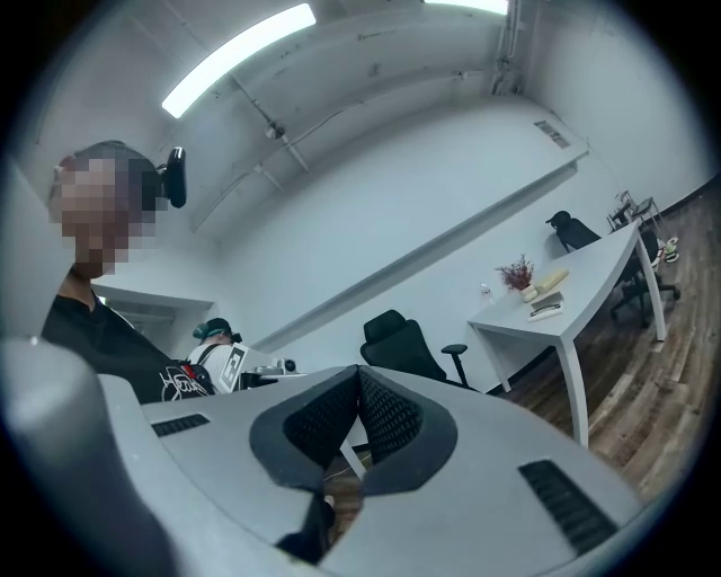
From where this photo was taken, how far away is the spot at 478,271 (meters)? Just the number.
1.32
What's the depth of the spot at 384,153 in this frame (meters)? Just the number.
1.56
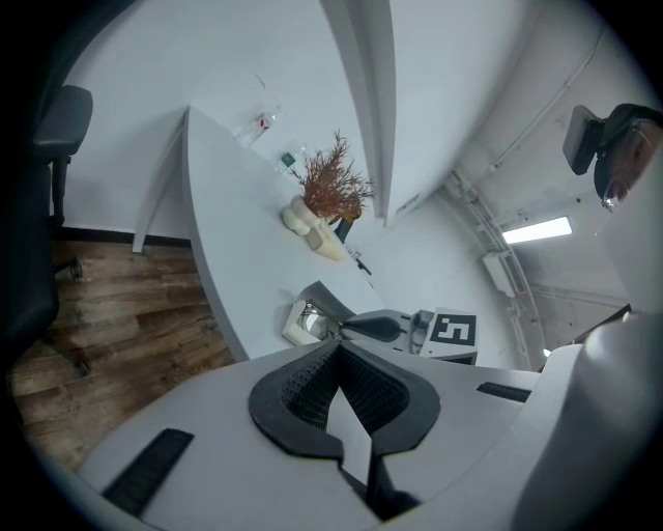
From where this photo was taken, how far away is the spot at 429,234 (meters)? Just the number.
3.08
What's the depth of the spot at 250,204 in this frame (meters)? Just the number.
0.31
